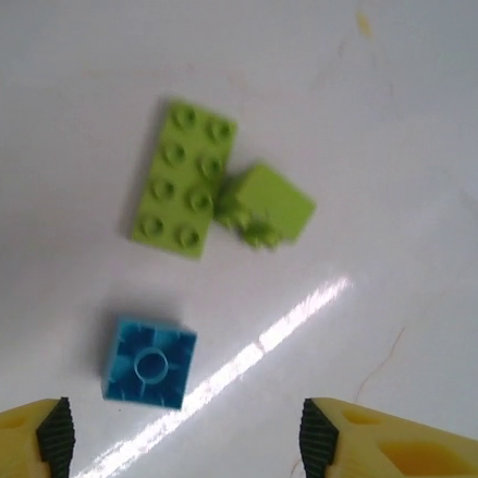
[request] If the hand sits mid-frame, which side of it, left or right, has more room to spare because of the blue brick at pixel x=149, y=362?
[reply] Right
[request] Hit the blue brick at pixel x=149, y=362 from its right side, as seen in the image: would it move toward the picture's middle?
[reply] No
